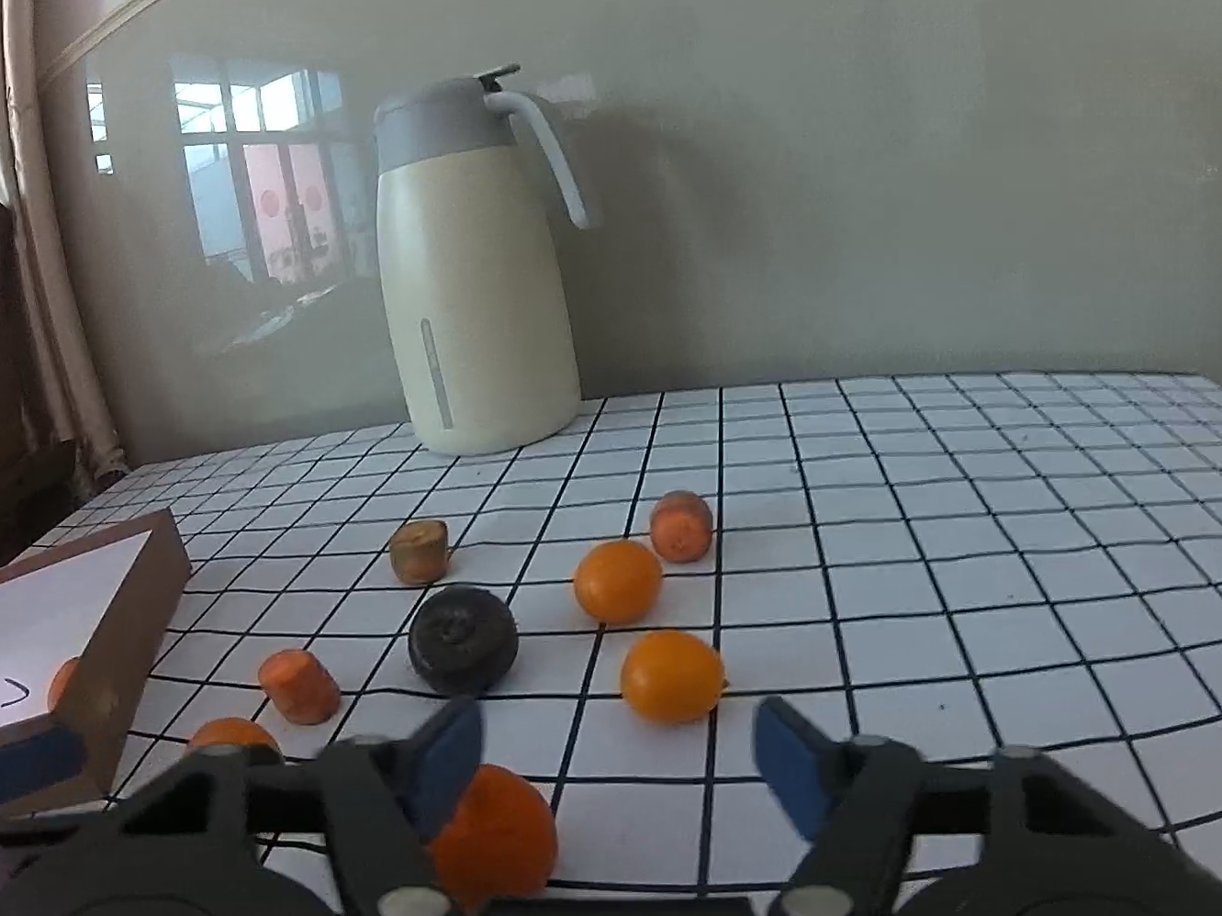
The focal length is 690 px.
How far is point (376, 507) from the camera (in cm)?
42.8
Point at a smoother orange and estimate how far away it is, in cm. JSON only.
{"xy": [498, 843], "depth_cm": 14.0}
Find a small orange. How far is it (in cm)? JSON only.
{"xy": [672, 677], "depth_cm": 21.3}
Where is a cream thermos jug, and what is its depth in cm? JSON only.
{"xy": [468, 267], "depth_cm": 41.9}
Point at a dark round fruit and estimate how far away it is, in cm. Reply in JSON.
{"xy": [463, 631], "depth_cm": 24.7}
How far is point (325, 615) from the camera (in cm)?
31.9
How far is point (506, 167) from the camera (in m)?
0.405
